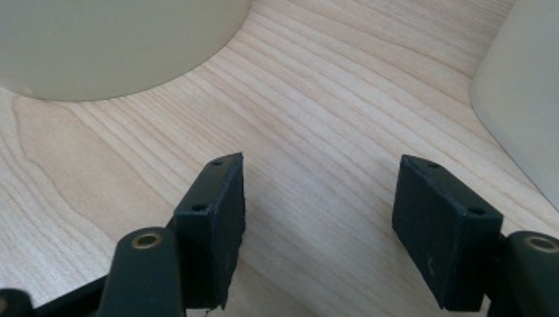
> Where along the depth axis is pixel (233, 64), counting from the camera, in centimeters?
14.6 centimeters.
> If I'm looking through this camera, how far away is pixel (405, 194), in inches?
3.4 inches.
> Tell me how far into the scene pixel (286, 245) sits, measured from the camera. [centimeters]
10.4 centimeters.
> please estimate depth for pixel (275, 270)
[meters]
0.100 meters.
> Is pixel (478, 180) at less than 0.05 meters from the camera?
No.
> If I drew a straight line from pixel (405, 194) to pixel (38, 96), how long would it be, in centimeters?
14.2 centimeters.
